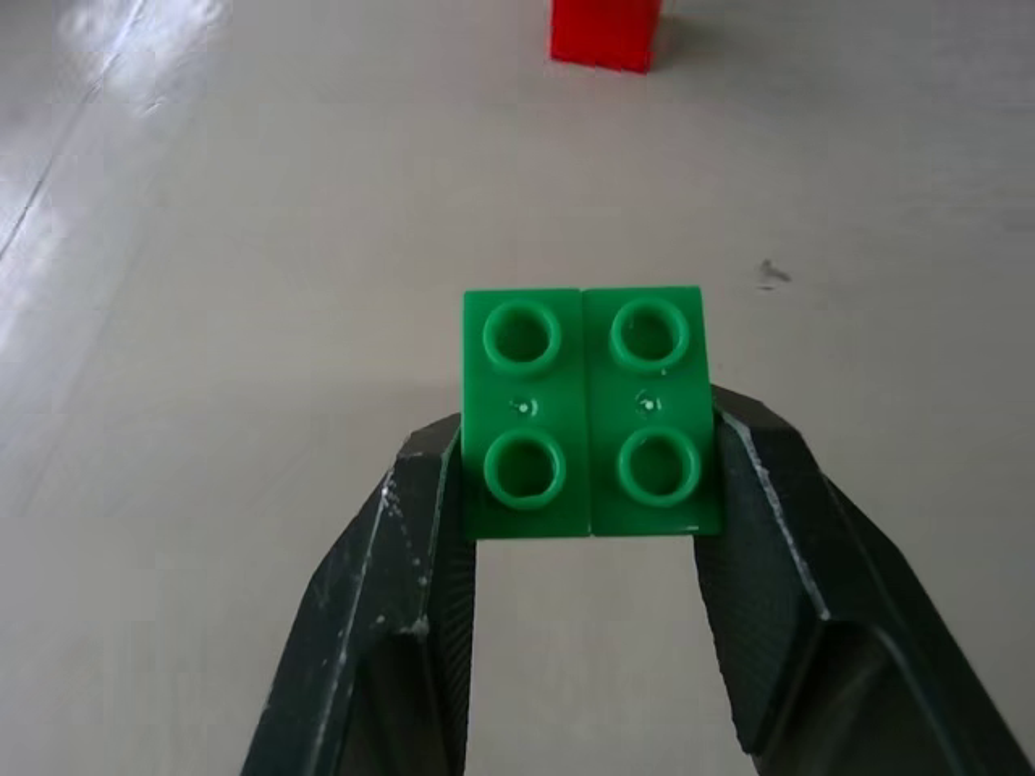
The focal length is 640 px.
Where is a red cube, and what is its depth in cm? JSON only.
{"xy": [602, 33], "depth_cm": 18.9}
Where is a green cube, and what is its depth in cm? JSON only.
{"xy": [587, 429], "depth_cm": 8.2}
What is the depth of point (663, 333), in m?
0.086
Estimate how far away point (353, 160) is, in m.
0.180
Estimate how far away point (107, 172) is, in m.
0.180
